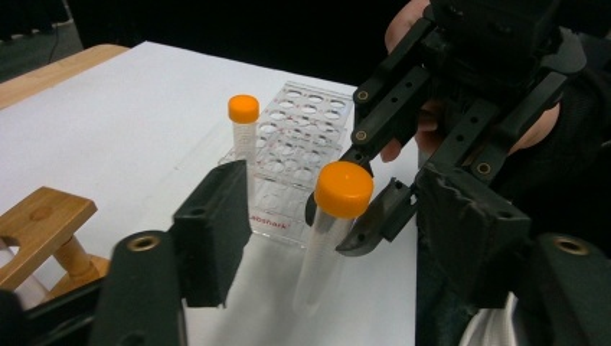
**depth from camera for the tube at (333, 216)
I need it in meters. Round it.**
0.12

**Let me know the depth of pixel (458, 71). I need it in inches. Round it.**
6

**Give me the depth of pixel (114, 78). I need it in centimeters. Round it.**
46

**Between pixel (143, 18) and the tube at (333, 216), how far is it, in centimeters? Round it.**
138

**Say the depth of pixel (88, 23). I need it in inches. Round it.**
50

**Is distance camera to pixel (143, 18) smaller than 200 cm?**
Yes.

